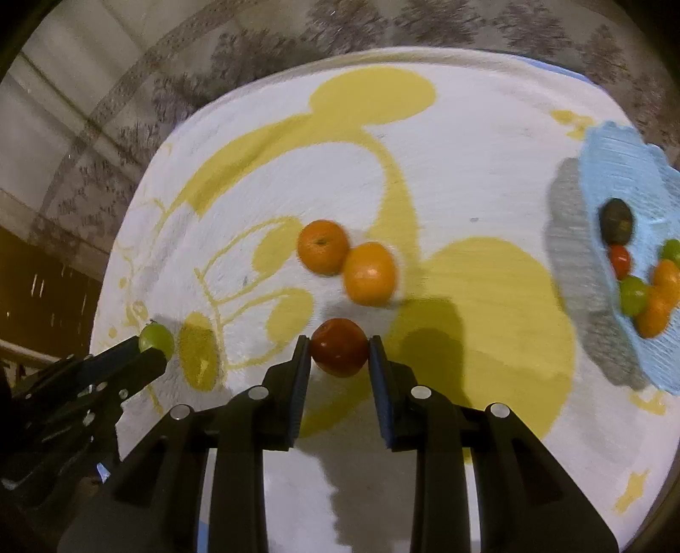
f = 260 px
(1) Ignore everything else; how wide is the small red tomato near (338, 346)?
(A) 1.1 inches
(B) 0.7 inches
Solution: A
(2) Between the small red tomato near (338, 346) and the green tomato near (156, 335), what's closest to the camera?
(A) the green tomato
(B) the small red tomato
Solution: B
